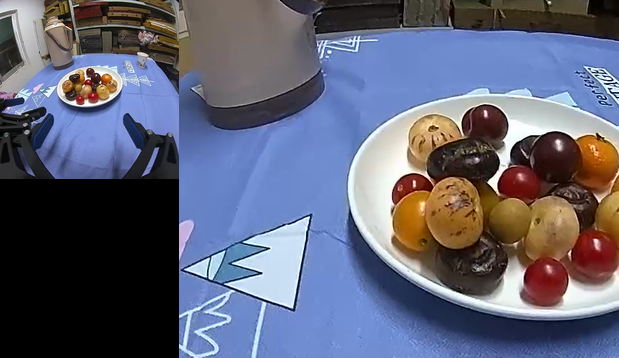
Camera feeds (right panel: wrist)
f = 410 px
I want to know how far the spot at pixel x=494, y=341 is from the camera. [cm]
23cm
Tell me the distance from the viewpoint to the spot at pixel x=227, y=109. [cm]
47cm
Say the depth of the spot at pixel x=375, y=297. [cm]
26cm
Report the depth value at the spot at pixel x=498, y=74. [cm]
53cm
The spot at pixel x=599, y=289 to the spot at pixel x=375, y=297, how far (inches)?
6in
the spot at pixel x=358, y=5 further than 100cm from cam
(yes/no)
yes
